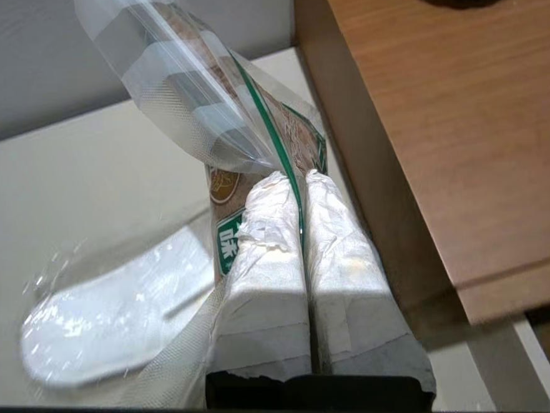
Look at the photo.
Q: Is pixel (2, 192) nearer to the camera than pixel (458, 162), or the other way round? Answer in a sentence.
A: Pixel (458, 162) is closer to the camera.
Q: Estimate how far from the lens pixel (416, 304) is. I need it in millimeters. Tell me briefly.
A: Approximately 296 millimeters.
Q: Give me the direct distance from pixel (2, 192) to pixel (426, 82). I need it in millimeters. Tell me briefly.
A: Close to 462 millimeters.
